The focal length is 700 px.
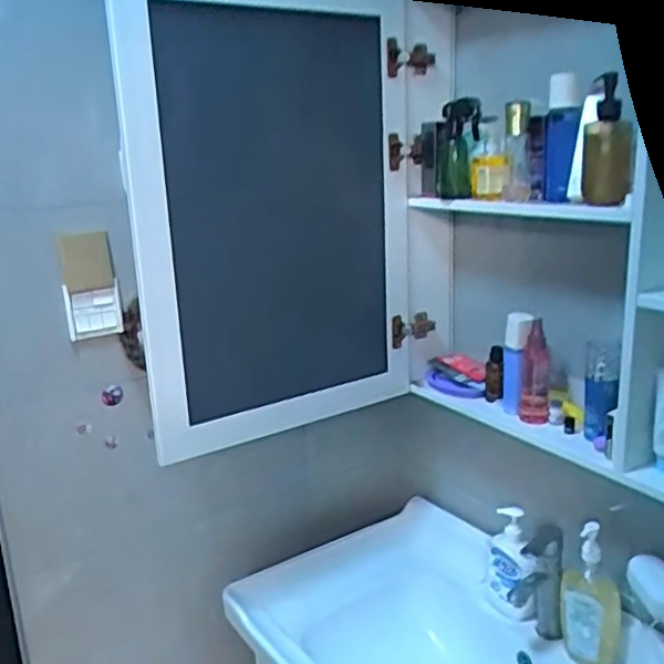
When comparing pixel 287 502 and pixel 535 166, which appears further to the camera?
pixel 287 502

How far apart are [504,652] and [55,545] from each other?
853mm

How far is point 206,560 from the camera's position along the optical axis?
1.553 m

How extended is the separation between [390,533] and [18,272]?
92.6 cm

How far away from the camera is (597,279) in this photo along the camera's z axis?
101.4cm

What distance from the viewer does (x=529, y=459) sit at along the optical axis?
4.420 ft

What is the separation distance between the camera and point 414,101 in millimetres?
1272

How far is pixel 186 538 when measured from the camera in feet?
4.895

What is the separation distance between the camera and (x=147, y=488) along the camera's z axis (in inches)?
53.15

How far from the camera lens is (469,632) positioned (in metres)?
1.282

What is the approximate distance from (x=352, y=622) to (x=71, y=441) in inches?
25.41

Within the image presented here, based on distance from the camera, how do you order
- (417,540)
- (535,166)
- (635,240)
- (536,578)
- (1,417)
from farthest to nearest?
(417,540) → (1,417) → (536,578) → (535,166) → (635,240)

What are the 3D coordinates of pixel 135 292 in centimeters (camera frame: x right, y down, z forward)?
(-35.7, -7.1, 126.9)

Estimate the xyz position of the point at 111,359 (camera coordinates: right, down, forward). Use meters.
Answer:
(-0.392, 0.048, 1.239)

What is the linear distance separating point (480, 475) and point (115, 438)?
731 millimetres

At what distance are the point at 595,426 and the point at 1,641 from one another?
1298mm

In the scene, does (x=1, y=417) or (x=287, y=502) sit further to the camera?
(x=287, y=502)

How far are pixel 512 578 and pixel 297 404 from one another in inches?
19.81

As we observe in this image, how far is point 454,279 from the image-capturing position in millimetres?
1321

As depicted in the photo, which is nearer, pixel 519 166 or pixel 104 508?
pixel 519 166

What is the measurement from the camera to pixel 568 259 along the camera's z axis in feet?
3.485

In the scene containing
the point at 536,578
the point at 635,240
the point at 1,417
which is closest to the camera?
the point at 635,240

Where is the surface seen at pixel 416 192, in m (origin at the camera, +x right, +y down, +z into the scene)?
(0.149, -0.246, 1.228)
